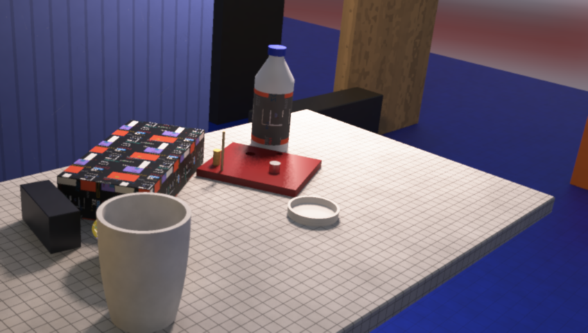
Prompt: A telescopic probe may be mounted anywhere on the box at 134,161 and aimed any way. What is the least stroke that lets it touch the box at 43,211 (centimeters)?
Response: 0.6

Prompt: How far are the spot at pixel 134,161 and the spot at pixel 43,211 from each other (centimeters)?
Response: 16.8

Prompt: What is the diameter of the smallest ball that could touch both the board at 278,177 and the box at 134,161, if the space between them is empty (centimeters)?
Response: 0.5

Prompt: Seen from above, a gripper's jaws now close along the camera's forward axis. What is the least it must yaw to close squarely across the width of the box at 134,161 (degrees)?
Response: 81

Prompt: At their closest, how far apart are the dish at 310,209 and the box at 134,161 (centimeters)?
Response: 16.1

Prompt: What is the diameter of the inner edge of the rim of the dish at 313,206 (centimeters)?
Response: 6.6

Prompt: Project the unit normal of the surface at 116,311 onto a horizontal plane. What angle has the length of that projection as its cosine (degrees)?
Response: 10

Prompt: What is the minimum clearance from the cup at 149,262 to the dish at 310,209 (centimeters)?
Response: 24.6

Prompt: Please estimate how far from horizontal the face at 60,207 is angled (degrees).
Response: 0

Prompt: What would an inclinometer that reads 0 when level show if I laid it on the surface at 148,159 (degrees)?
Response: 0

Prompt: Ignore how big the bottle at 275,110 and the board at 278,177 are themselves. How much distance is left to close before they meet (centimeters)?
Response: 0.9

